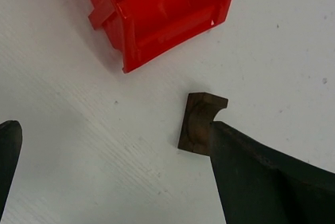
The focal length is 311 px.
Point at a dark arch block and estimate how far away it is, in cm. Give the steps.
Pixel: (196, 123)
Edges: (194, 152), (209, 93)
Apparent size = √((209 − 194)² + (152 − 93)²) = 61 px
Physical size ≈ 6.0 cm
Distance = focal length × physical size ÷ apparent size = 311 × 6.0 ÷ 61 = 30.6 cm
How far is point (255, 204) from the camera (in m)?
0.10
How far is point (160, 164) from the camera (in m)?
0.31
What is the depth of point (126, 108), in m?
0.30
